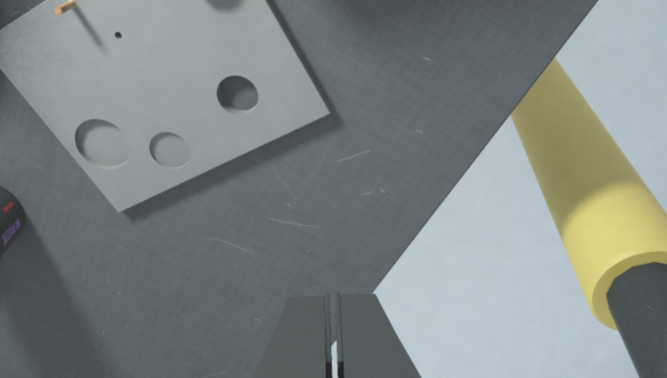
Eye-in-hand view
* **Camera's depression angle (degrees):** 59 degrees
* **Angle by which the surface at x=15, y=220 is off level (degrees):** 87 degrees
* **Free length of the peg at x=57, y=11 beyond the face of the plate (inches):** 0.8 inches
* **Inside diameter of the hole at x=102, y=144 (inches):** 1.7 inches
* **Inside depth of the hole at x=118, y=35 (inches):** 0.3 inches
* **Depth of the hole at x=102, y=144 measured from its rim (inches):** 0.2 inches
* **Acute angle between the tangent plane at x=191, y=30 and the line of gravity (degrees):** 90 degrees
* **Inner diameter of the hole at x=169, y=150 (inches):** 1.2 inches
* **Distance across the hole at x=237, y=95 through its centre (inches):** 1.2 inches
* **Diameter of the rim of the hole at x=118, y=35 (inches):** 0.2 inches
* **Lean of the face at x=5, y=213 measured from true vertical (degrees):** 3 degrees
